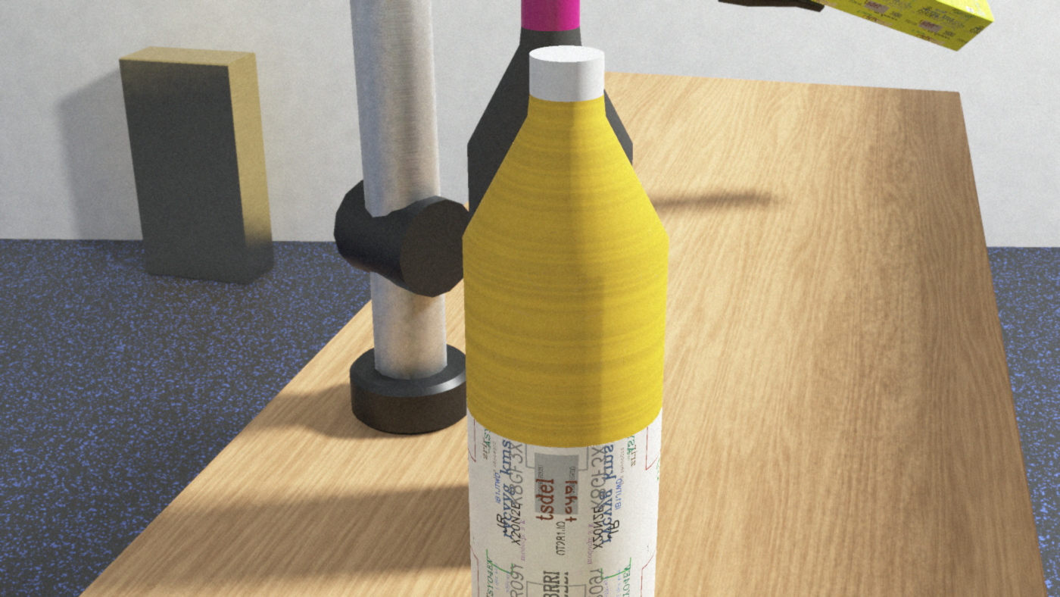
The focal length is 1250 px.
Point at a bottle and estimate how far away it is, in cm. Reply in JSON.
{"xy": [564, 352], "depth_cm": 50.6}
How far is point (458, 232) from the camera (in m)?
0.82
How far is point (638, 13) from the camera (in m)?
3.54
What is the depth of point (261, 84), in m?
3.65
